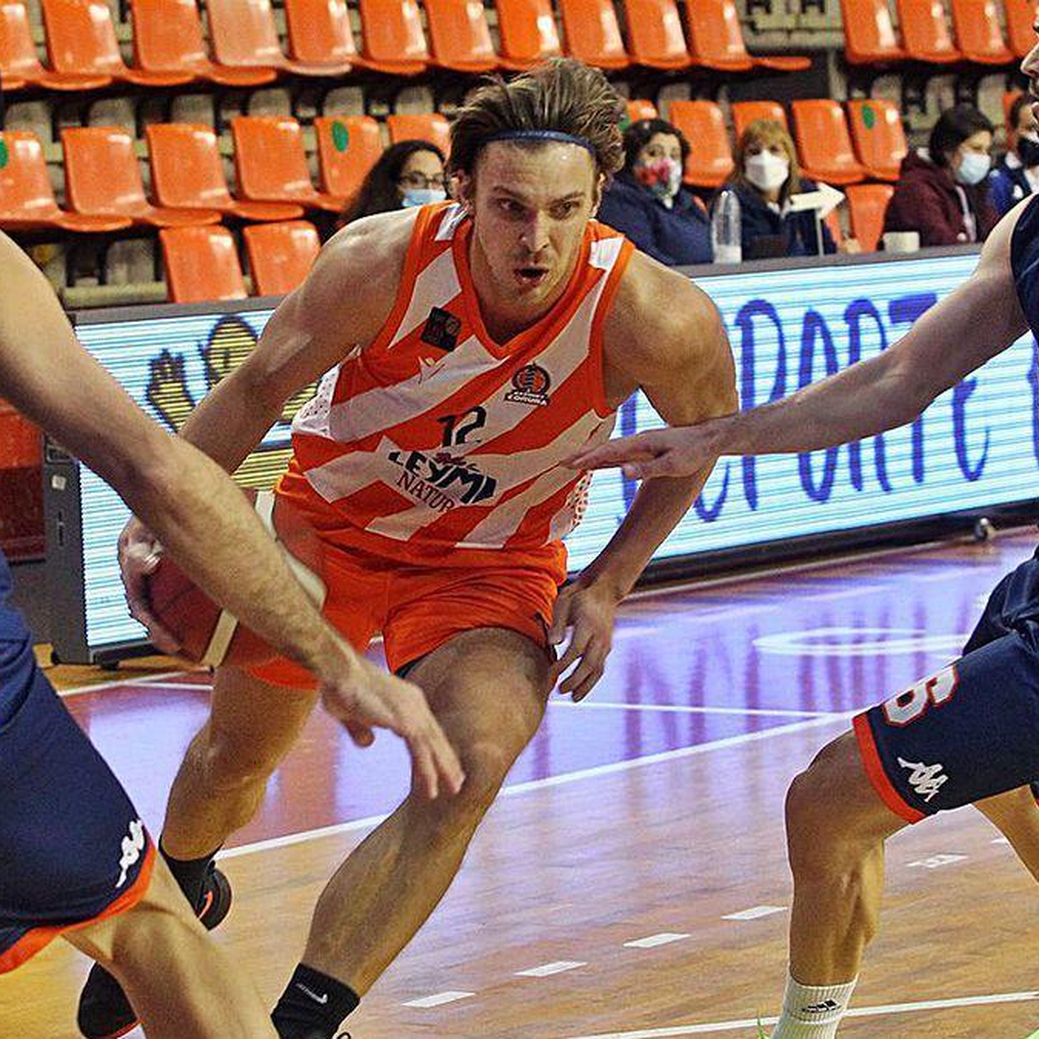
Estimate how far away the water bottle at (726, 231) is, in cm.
1182.0
